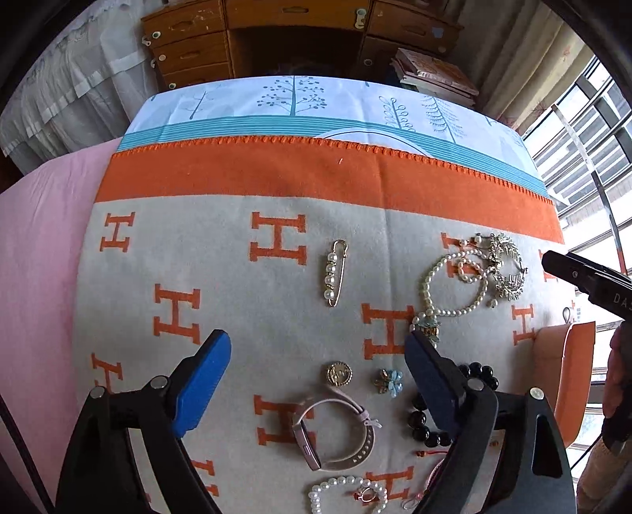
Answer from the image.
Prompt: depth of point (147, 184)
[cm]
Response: 20.0

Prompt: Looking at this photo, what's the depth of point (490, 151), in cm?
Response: 25.4

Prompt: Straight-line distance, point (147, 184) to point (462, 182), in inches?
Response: 13.6

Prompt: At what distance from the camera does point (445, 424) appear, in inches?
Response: 2.5

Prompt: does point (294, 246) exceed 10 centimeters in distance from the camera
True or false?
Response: true

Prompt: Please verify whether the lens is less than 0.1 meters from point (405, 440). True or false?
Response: false

